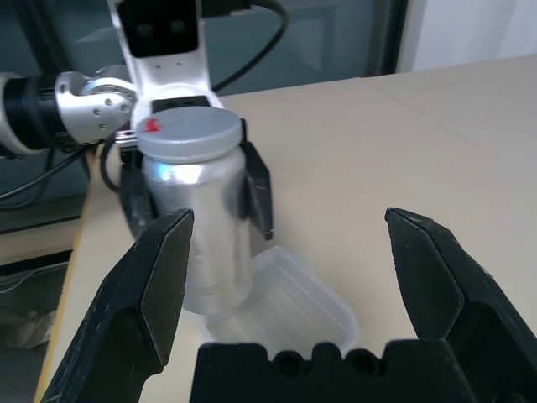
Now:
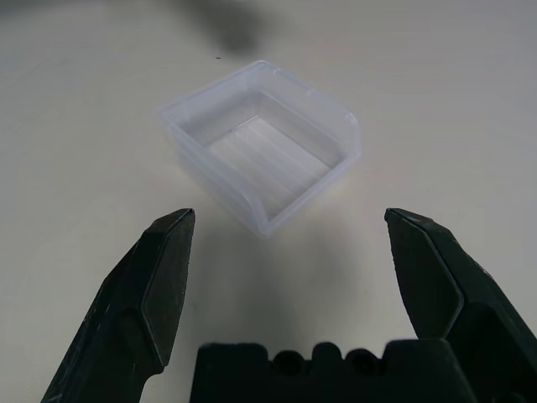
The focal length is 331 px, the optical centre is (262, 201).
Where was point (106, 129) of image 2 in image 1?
hidden
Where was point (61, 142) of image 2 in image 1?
hidden
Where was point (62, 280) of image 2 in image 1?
out of view
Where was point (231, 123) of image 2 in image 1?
[257, 285]
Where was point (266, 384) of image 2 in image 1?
on the gripper
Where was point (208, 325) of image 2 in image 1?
out of view
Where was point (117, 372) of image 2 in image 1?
on the gripper
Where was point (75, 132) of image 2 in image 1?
hidden
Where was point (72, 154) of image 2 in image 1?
hidden
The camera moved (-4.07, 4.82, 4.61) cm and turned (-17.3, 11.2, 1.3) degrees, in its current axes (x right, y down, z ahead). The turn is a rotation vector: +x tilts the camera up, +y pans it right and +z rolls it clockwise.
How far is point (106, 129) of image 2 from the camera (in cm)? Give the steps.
Same point in image 1: hidden, so can't triangulate
Depth ≈ 27.3 cm
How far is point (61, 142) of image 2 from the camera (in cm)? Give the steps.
Same point in image 1: hidden, so can't triangulate
Depth ≈ 26.1 cm
